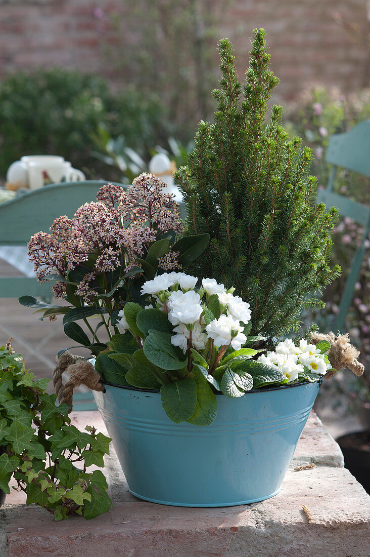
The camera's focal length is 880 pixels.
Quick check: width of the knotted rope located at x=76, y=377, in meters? 0.058 m
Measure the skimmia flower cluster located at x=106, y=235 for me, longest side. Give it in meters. 0.213 m
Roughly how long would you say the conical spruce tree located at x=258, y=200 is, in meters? 0.417 m
